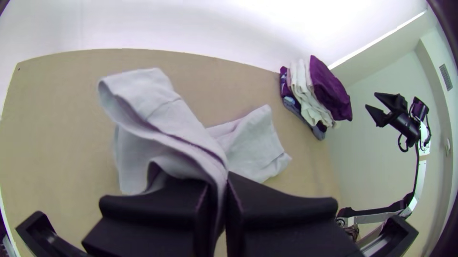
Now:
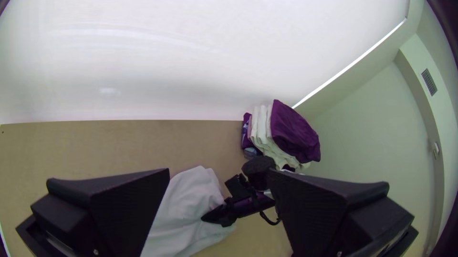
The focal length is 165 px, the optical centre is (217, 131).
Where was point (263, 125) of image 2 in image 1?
[303, 76]
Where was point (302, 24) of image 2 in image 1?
out of view
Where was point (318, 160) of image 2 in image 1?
[350, 119]
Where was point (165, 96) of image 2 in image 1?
[210, 35]
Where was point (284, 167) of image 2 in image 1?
[317, 124]
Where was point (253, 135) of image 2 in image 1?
[294, 83]
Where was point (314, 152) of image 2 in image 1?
[347, 110]
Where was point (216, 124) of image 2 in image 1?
[257, 70]
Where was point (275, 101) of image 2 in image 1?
[311, 56]
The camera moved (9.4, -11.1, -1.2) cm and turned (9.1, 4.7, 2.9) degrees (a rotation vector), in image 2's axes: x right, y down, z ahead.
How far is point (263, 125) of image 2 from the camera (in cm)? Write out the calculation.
In image 1: (303, 76)
Lens distortion: too large to triangulate
Estimated depth ≈ 58.6 cm
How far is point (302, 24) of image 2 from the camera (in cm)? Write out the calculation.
In image 1: out of view, so can't triangulate
Estimated depth ≈ 37.2 cm
